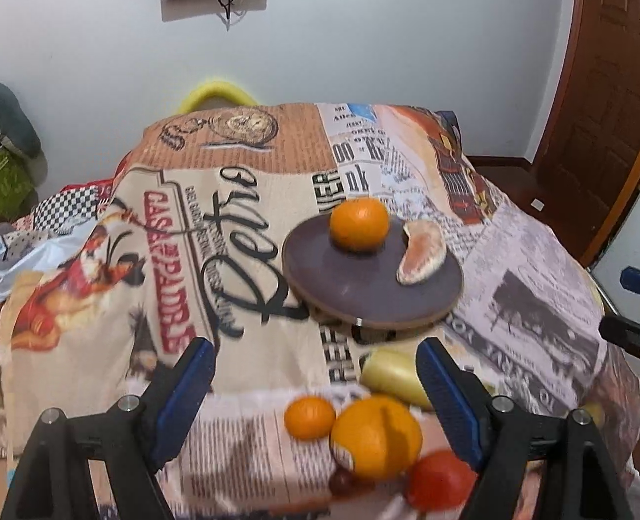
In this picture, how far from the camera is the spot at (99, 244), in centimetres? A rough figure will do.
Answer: Approximately 27 centimetres.
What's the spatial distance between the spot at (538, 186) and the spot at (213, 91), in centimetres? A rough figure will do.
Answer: Approximately 209 centimetres.
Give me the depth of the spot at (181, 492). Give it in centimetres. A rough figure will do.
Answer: Approximately 14 centimetres.
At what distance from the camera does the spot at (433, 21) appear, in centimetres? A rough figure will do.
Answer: Approximately 104 centimetres.
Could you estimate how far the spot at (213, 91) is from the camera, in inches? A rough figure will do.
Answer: Approximately 41 inches.
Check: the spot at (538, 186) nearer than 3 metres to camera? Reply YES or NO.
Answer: YES.
